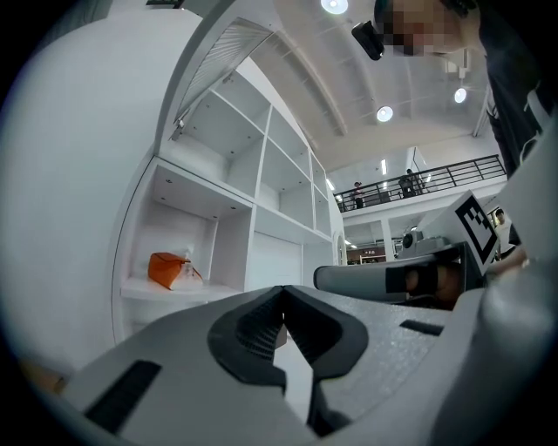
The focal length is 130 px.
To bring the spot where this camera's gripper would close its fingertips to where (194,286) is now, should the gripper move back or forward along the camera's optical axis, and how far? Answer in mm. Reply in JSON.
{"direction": "forward", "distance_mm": 126}

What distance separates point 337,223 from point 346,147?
11.311ft

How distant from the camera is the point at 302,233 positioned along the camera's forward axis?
0.683 meters

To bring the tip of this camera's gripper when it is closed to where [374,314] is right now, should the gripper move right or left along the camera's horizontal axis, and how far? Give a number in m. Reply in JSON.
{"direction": "right", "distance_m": 0.041}

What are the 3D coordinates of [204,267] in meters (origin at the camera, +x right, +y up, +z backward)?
(-0.289, -0.174, -0.448)

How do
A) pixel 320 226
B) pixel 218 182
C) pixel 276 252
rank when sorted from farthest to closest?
pixel 320 226, pixel 276 252, pixel 218 182

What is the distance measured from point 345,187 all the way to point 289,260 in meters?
4.769

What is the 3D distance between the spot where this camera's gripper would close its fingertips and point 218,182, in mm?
288

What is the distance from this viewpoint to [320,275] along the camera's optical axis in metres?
0.112

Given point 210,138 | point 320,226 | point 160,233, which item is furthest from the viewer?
point 320,226

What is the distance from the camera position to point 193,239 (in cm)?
43.9

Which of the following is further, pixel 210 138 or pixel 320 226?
pixel 320 226

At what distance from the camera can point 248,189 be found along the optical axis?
0.421 m

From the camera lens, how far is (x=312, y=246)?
98.2 cm

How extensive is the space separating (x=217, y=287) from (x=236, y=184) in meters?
0.374

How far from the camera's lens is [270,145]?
0.532 metres

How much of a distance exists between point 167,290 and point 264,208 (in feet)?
1.074

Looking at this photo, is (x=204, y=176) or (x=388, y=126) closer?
(x=204, y=176)

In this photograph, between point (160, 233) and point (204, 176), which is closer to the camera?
point (204, 176)

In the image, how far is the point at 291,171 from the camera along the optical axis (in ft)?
2.278

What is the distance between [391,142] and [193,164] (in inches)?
219.96

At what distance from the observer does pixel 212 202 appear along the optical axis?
347mm

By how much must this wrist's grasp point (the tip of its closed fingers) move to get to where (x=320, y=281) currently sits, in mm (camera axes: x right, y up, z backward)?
(28, 0, 0)

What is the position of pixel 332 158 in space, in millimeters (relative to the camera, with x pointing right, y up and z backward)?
(1835, 2263, -4167)

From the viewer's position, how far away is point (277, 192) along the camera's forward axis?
893 mm

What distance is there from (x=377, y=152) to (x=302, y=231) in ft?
16.142

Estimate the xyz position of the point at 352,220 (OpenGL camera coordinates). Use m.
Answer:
(2.247, 0.051, -3.785)
